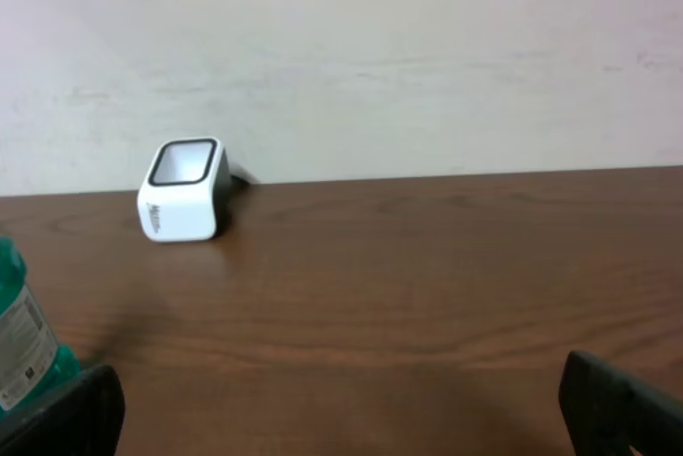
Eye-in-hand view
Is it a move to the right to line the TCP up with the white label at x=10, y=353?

nope

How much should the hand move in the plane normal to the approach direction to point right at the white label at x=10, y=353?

left: 19.6cm, down: 10.0cm

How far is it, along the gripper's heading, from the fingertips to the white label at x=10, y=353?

13.5cm

